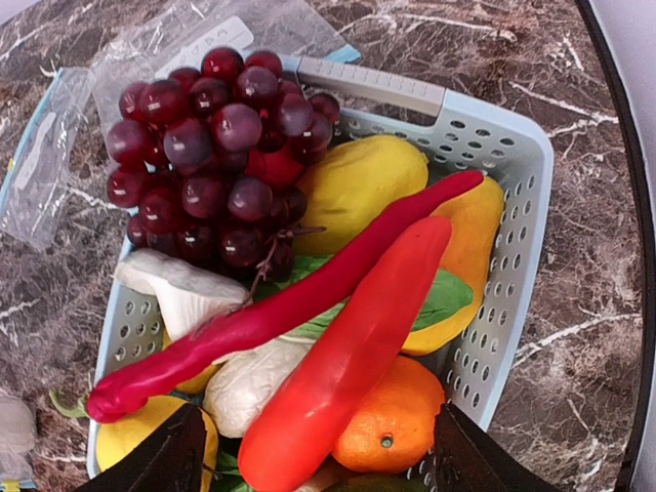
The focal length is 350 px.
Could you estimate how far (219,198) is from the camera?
0.139m

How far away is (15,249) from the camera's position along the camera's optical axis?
0.288 metres

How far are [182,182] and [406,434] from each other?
6.28 inches

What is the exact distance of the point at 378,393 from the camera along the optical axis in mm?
167

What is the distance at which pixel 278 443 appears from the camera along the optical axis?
0.150 m

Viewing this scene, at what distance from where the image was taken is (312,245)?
0.184 metres

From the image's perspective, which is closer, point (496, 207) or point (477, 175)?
point (477, 175)

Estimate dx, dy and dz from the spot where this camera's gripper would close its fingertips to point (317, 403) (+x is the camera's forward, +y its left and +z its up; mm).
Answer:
(46, 1, -15)

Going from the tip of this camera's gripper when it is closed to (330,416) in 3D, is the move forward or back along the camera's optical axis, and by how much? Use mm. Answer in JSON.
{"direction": "forward", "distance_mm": 46}

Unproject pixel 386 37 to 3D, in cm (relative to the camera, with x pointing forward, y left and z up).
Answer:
(26.0, -5.9, 17.9)

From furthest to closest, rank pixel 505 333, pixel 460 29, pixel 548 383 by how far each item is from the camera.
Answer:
pixel 460 29, pixel 548 383, pixel 505 333

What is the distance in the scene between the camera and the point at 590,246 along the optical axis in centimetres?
22.2

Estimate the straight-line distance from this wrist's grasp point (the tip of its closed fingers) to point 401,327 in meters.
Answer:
0.052

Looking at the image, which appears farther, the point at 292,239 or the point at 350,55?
the point at 350,55

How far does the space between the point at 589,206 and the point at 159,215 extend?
30.0 cm

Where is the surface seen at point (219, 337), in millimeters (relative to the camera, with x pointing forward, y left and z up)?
(141, 42, -38)

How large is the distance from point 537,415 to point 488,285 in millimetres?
127

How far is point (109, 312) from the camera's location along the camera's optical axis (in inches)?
6.79

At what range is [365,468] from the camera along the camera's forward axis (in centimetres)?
16.0

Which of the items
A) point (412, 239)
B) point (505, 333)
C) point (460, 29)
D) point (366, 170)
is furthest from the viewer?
point (460, 29)

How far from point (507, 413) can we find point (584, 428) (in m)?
0.082

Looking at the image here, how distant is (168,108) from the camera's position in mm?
123

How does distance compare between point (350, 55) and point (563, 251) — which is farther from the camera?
point (350, 55)

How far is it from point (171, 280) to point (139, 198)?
0.124 feet

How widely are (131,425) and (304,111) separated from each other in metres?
0.185

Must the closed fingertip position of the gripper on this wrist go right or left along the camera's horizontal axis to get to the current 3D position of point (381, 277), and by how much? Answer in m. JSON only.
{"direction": "right", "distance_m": 0.024}

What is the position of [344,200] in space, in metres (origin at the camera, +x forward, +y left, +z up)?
(0.187, -0.014, 0.025)
